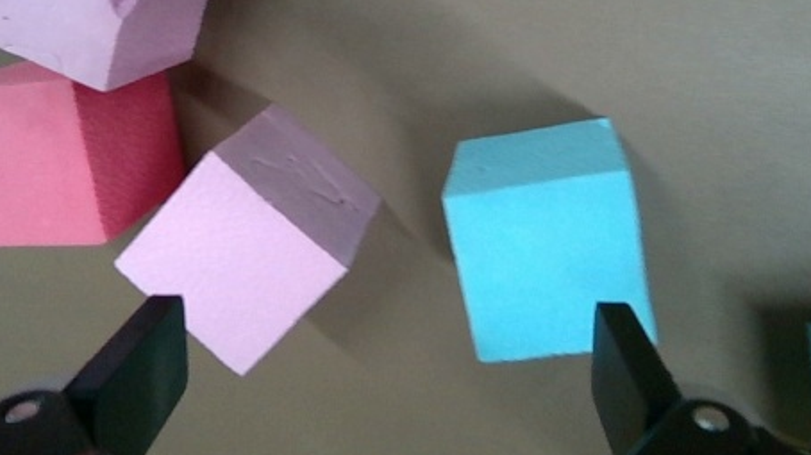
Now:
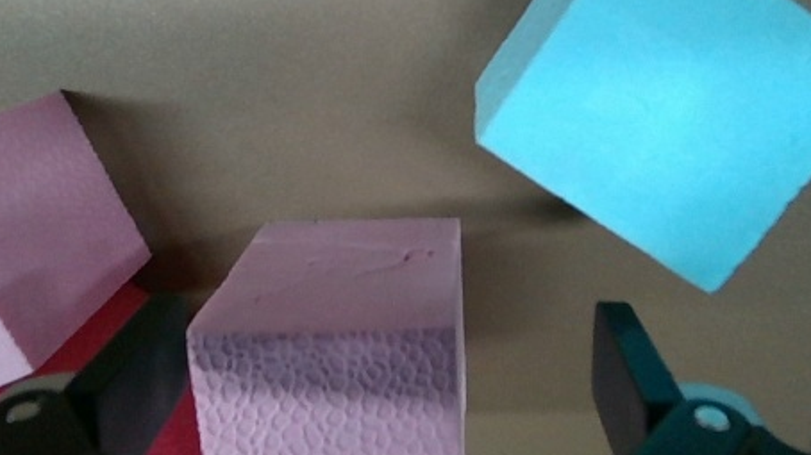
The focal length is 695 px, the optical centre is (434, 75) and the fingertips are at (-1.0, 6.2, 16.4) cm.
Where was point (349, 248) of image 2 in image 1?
[313, 167]
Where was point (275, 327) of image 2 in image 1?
[256, 186]
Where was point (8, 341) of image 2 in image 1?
[106, 66]
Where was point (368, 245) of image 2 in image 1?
[325, 174]
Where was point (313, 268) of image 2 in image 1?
[289, 164]
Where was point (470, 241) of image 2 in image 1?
[379, 219]
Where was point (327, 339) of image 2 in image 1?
[279, 218]
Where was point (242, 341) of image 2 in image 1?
[233, 179]
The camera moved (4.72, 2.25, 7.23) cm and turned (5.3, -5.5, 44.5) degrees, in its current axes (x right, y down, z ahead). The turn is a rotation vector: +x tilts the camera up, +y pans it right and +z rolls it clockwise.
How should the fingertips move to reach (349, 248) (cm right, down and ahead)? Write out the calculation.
Match in image 1: (313, 167)
Lens distortion: small
Without the rotation = (313, 167) rotated by (-5.3, 5.5, -44.5) degrees = (497, 261)
Shift in x = 497 - 349 = 148 px
Pixels from centre = 497 - 434 = 63 px
Depth = (focal length * move right - pixels from centre * move ahead) / shift = (695 * 4.72 - 63 * 7.23) / 148 = (3280.4 - 455.49) / 148 = 2824.91 / 148 = 19.1 cm
Right of the camera = (x - centre x) * depth / focal length = (349 - 434) * 19.1 / 695 = -2.3 cm
Down from the camera = (y - centre y) * depth / focal length = (248 - 75) * 19.1 / 695 = 4.8 cm
From the fingertips = (right, down, depth) - fingertips = (-2.3, 4.8, 19.1) - (-1.0, 6.2, 16.4) = (-1.3, -1.4, 2.7) cm
Between the fingers? no
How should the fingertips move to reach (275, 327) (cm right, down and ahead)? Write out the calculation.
Match in image 1: (256, 186)
Lens distortion: small
Without the rotation = (256, 186) rotated by (-5.3, 5.5, -44.5) degrees = (469, 316)
Shift in x = 469 - 275 = 194 px
Pixels from centre = 469 - 434 = 35 px
Depth = (focal length * move right - pixels from centre * move ahead) / shift = (695 * 4.72 - 35 * 7.23) / 194 = (3280.4 - 253.05) / 194 = 3027.35 / 194 = 15.6 cm
Right of the camera = (x - centre x) * depth / focal length = (275 - 434) * 15.6 / 695 = -3.6 cm
Down from the camera = (y - centre y) * depth / focal length = (327 - 75) * 15.6 / 695 = 5.7 cm
From the fingertips = (right, down, depth) - fingertips = (-3.6, 5.7, 15.6) - (-1.0, 6.2, 16.4) = (-2.6, -0.5, -0.8) cm
Between the fingers? maybe
